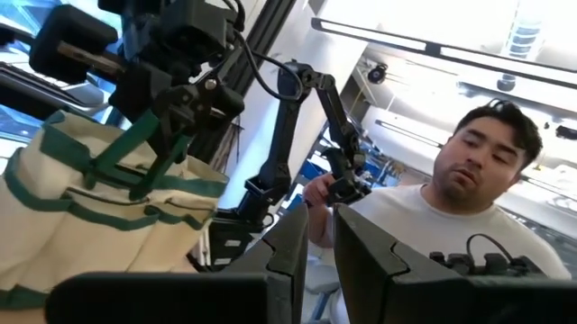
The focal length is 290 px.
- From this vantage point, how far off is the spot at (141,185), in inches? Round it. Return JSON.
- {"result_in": 10}
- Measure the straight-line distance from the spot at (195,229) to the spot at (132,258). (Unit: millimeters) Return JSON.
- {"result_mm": 66}
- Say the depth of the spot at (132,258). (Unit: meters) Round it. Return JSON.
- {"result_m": 0.27}
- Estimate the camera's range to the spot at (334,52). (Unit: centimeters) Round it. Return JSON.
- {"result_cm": 327}
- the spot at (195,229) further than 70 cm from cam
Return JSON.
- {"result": false}
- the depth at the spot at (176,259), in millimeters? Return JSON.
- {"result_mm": 311}
